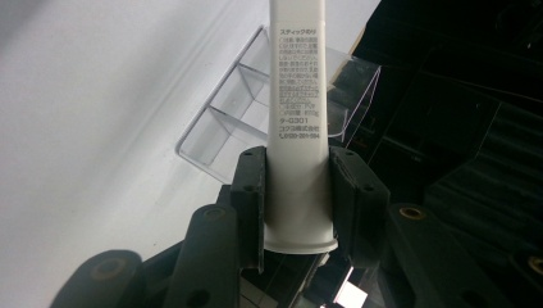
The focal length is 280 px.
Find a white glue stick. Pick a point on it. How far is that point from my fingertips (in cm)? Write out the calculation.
Where the fingertips would meet: pixel (293, 169), depth ≈ 11.2 cm
White glue stick: pixel (299, 232), depth ≈ 8.6 cm
Forward = object depth - fingertip depth = 8.6 - 11.2 = -2.6 cm
Right of the fingertips ≈ 0.0 cm
Down from the fingertips ≈ 1.8 cm
Total distance = sqrt(forward^2 + right^2 + down^2) = sqrt((-2.6)^2 + 0.0^2 + 1.8^2) = 3.2 cm
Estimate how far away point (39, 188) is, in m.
0.13
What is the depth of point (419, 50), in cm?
219.9
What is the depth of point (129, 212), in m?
0.20
